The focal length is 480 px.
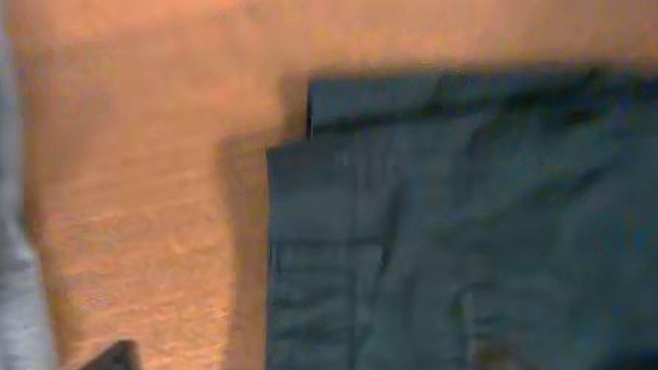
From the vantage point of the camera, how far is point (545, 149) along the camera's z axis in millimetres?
265

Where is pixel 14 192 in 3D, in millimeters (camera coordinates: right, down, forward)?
(-164, 4, 240)

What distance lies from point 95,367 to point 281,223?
0.570 feet

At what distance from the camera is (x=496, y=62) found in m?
0.286

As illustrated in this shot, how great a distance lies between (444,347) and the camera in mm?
249

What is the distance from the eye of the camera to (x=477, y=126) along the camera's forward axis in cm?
26.7

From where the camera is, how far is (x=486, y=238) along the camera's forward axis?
0.863 ft

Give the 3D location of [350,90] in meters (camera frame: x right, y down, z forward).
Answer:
(0.012, -0.053, 0.274)

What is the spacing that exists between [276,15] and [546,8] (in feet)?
0.533

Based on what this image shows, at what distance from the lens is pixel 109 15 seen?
0.277 m

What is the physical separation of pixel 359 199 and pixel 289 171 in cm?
4.0

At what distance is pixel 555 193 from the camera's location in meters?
0.267

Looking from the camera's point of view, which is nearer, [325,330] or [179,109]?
[325,330]

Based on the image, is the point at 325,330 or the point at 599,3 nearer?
the point at 325,330

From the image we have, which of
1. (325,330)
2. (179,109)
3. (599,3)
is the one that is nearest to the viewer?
(325,330)

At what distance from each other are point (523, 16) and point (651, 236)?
0.145 meters

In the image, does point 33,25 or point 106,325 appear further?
point 33,25

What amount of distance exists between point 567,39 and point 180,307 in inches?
10.64

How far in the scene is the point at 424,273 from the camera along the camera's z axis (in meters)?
0.256

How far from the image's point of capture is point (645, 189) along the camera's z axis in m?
0.272

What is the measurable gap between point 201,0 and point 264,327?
192 millimetres

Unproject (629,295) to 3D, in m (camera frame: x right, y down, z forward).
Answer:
(0.163, 0.060, 0.263)

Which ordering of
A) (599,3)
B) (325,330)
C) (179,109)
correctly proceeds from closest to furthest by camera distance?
(325,330) < (179,109) < (599,3)
